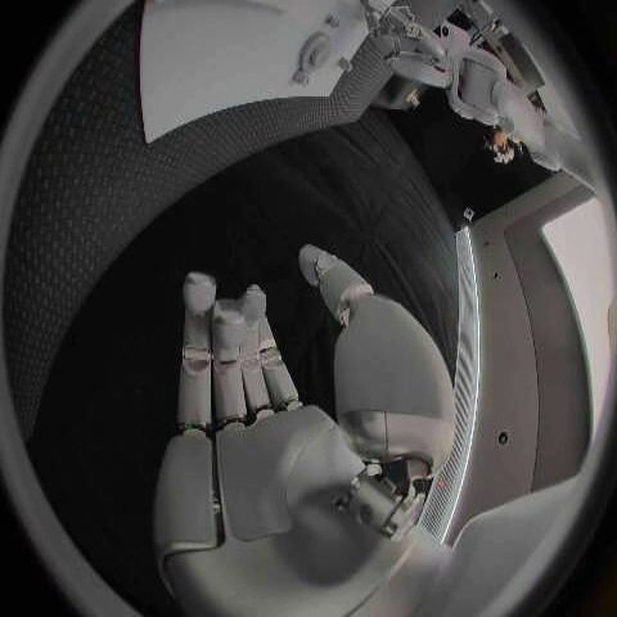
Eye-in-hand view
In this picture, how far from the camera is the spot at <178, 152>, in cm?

Its depth is about 14 cm.

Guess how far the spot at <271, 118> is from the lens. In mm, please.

Its depth is about 239 mm.

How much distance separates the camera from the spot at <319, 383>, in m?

Depth: 0.58 m.

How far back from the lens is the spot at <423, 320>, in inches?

Roughly 38 in from the viewpoint.

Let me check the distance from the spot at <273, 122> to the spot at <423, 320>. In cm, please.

It's about 115 cm.

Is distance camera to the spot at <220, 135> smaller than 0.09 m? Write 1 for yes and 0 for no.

0

